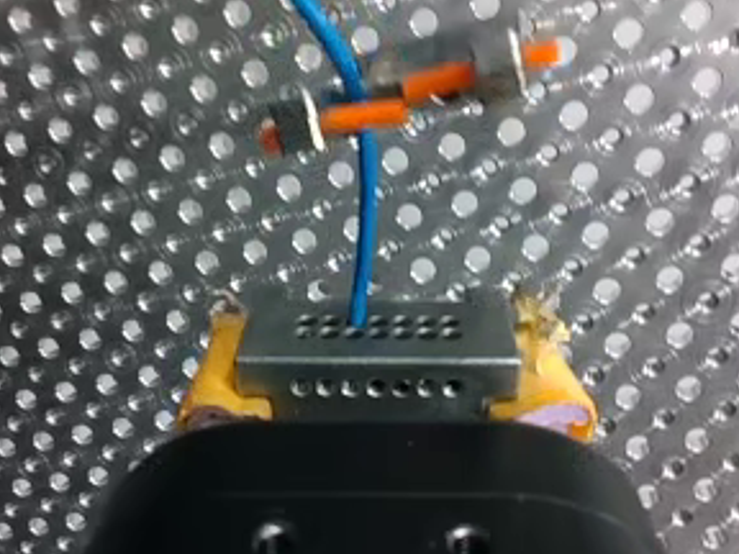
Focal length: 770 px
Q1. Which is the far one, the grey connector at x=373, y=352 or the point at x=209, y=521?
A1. the grey connector at x=373, y=352

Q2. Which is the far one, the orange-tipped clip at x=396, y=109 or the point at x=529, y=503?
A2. the orange-tipped clip at x=396, y=109

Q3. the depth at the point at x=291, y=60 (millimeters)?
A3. 266 millimeters

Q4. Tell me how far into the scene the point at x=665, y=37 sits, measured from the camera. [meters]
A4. 0.239 meters

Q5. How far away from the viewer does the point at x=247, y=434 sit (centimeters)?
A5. 8.7 centimeters

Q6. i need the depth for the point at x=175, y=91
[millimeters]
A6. 278 millimeters

